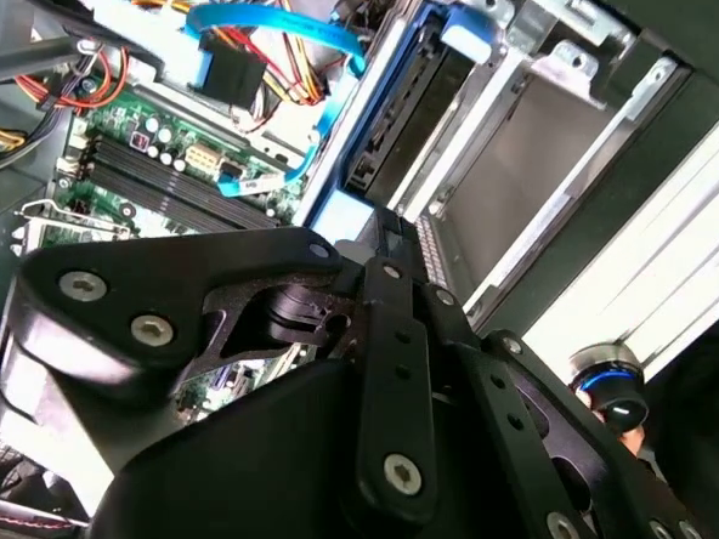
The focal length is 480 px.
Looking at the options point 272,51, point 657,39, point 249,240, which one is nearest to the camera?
point 249,240

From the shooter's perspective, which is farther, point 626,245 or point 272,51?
point 626,245

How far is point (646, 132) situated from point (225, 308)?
0.480ft

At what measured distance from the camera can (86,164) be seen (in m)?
0.318

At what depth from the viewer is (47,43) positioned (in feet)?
0.821

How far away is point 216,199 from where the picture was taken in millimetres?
331

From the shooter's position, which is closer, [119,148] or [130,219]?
[119,148]

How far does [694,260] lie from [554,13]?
32.0cm

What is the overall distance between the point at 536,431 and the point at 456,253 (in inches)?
8.47

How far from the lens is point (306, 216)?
202 mm

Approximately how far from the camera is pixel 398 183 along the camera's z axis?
7.41 inches

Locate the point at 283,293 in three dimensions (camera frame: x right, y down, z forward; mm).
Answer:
(-17, 5, 110)

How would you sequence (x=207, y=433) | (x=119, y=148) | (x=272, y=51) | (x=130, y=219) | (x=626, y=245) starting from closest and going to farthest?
1. (x=207, y=433)
2. (x=272, y=51)
3. (x=119, y=148)
4. (x=130, y=219)
5. (x=626, y=245)

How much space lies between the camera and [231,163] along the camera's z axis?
322 millimetres

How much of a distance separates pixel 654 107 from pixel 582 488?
125 mm

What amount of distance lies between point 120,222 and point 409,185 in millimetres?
249

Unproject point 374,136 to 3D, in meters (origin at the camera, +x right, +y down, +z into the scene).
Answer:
(0.006, -0.050, 0.180)

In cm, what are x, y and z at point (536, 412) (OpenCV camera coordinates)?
(4.1, 3.3, 10.9)

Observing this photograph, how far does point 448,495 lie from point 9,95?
1.217ft

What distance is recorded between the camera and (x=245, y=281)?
95 millimetres

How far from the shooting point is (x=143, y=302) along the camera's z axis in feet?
0.245

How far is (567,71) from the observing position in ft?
0.536

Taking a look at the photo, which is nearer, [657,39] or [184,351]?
[184,351]
